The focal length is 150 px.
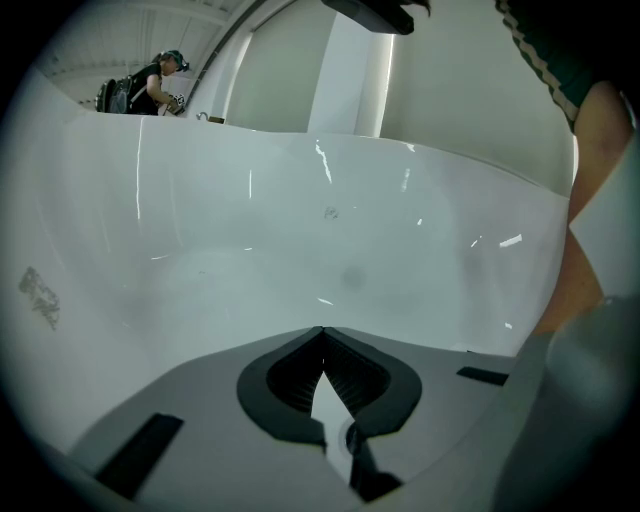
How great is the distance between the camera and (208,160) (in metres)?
0.461

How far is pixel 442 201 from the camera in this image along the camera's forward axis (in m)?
0.243

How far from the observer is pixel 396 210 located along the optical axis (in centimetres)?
29.6

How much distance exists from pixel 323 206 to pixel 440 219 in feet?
0.902

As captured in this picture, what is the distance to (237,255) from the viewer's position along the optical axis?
492mm

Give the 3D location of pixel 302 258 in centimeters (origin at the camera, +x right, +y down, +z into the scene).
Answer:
(-5.3, 0.7, 42.7)

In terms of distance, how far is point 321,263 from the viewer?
1.302ft

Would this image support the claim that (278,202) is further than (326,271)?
Yes

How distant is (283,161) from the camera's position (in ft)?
1.473

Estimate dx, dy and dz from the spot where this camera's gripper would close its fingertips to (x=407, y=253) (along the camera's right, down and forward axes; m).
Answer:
(0.175, -0.059, 0.183)

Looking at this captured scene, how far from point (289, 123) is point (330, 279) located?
932 millimetres

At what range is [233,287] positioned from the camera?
38.6 cm

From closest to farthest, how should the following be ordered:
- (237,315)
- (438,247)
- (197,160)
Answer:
(438,247) < (237,315) < (197,160)

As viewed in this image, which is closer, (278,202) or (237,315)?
(237,315)

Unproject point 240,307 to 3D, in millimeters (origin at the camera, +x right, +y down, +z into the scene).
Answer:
(-207, 132, 349)

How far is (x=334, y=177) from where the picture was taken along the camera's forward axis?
362 millimetres

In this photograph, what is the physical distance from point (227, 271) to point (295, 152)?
43.5 cm

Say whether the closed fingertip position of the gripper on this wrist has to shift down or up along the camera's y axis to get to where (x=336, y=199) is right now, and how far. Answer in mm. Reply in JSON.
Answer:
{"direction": "up", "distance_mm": 197}

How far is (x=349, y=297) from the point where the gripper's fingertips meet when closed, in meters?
0.254

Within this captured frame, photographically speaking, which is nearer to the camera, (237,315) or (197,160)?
(237,315)

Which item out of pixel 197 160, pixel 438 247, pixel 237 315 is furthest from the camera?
pixel 197 160

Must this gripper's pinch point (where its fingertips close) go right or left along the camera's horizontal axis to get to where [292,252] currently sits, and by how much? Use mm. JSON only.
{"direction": "left", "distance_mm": 94}

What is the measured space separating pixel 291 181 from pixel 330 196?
155 mm

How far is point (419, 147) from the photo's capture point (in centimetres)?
24.4

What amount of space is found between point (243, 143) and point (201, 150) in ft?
0.582

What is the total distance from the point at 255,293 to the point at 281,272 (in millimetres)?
97

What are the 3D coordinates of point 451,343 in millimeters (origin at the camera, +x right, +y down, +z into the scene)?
(256, 172, 216)
